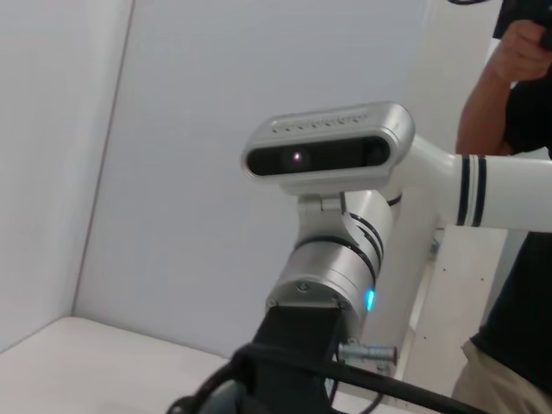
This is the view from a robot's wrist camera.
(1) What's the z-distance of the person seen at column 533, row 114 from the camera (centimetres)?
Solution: 79.1
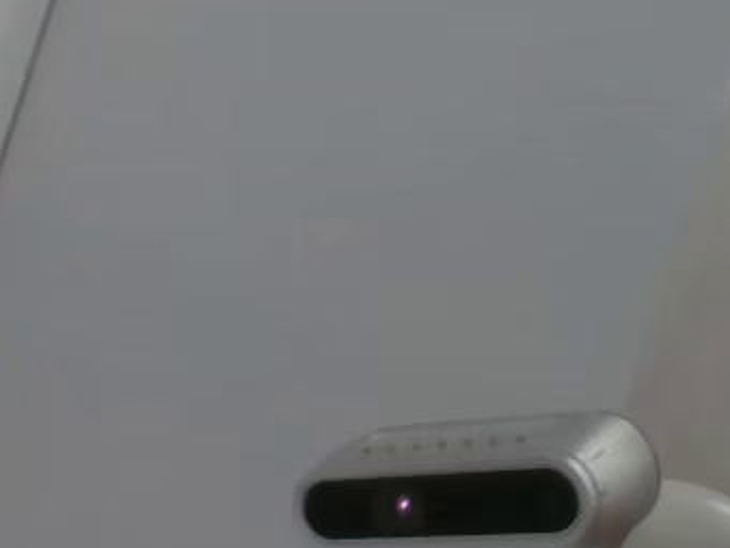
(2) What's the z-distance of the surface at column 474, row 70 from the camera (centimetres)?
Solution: 75.7
